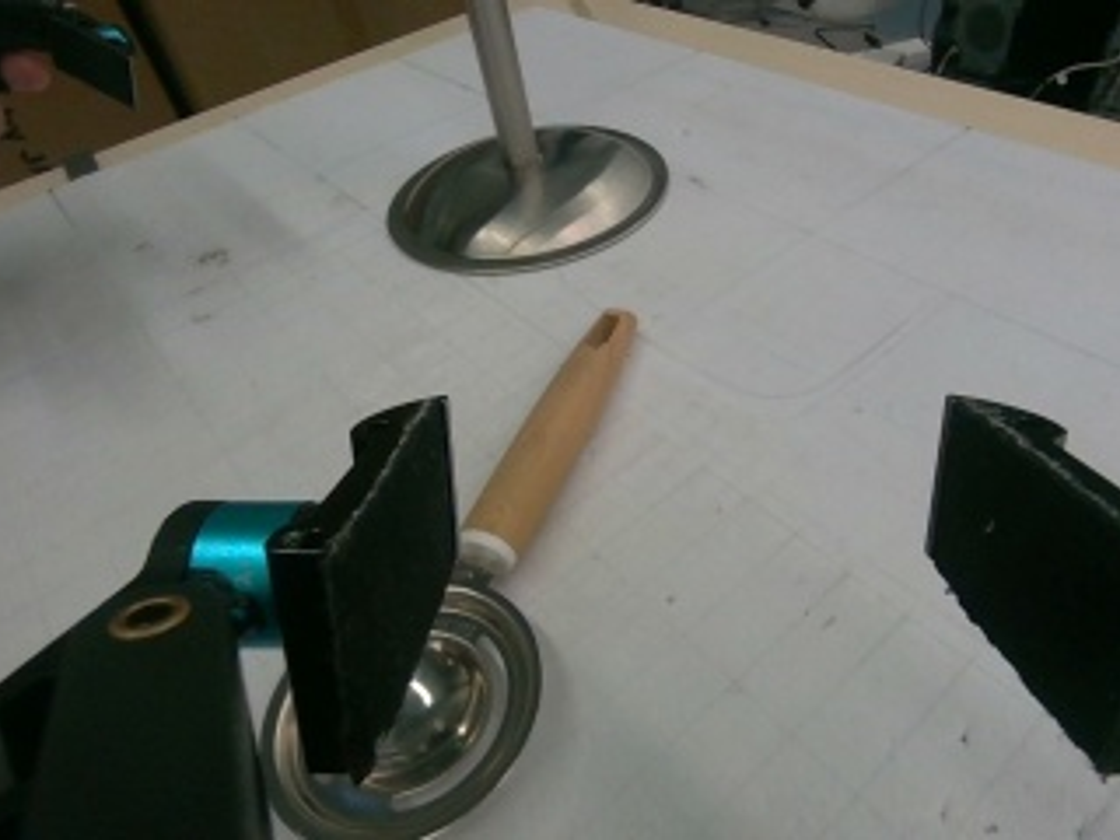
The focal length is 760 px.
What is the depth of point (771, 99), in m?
0.44
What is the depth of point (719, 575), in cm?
22.4
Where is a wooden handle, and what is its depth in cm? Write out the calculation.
Pixel: (537, 463)
Edges: (522, 423), (576, 455)
Size in pixels = √((576 - 522)² + (455 - 423)²) = 63 px
True size ≈ 2.1 cm
Depth = focal length × true size / size in pixels = 760 × 2.1 / 63 = 25.3 cm
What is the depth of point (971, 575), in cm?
9.5
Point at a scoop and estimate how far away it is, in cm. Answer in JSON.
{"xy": [463, 726], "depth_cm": 18.9}
